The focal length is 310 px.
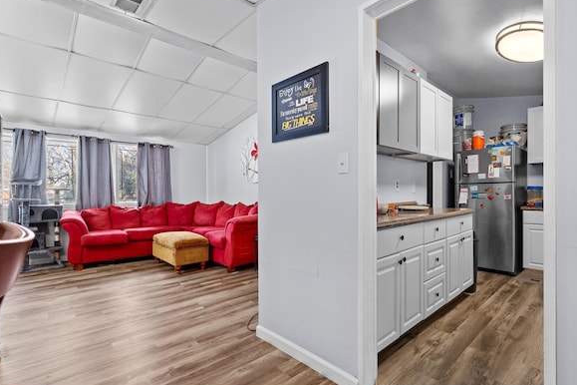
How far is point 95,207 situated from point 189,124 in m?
2.08

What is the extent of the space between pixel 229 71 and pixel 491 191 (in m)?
3.66

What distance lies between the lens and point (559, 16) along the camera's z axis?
996 millimetres

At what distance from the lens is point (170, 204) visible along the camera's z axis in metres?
5.68

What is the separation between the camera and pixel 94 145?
516 cm

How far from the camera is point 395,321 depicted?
199 cm

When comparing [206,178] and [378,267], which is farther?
[206,178]

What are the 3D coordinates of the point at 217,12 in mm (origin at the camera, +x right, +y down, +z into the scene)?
(-592, -1513, 2659)

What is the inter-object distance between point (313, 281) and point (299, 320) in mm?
295

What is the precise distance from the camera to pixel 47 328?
2.42 m

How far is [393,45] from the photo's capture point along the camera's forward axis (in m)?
3.04

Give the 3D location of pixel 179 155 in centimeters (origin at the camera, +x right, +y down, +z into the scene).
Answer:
(-213, -73, 618)

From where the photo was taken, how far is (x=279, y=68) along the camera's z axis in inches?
83.9

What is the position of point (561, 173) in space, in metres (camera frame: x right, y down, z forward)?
(0.89, -0.06, 0.99)

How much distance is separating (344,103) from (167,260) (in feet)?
11.4

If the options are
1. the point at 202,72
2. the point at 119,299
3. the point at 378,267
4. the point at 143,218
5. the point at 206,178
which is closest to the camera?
the point at 378,267

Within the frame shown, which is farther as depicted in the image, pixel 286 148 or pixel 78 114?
pixel 78 114

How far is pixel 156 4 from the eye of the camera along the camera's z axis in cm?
256

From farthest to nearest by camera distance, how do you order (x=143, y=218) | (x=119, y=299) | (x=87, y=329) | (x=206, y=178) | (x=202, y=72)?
(x=206, y=178) > (x=143, y=218) > (x=202, y=72) > (x=119, y=299) > (x=87, y=329)

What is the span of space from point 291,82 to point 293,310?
1.47 metres

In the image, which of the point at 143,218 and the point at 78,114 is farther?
the point at 143,218

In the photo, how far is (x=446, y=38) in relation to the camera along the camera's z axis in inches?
111

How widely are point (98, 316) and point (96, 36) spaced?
2.55 meters
